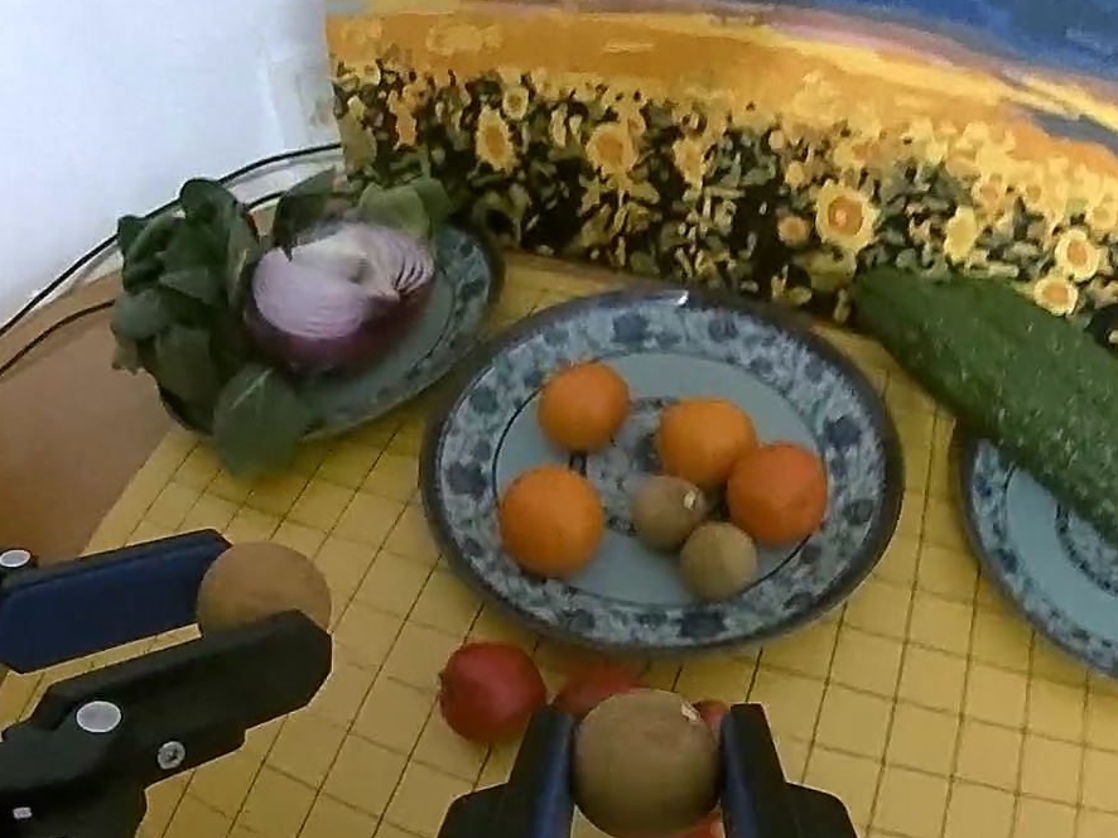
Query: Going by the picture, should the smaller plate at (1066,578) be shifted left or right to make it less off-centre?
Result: Left.
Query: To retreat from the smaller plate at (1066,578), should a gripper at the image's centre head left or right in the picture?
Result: Left.
